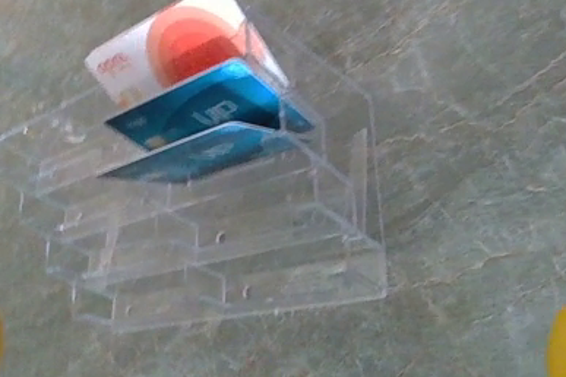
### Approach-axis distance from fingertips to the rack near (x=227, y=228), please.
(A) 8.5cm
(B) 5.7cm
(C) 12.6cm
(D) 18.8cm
D

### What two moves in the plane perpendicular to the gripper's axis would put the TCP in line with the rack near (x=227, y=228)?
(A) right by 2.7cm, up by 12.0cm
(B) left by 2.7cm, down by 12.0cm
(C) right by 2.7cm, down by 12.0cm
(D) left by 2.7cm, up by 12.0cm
B

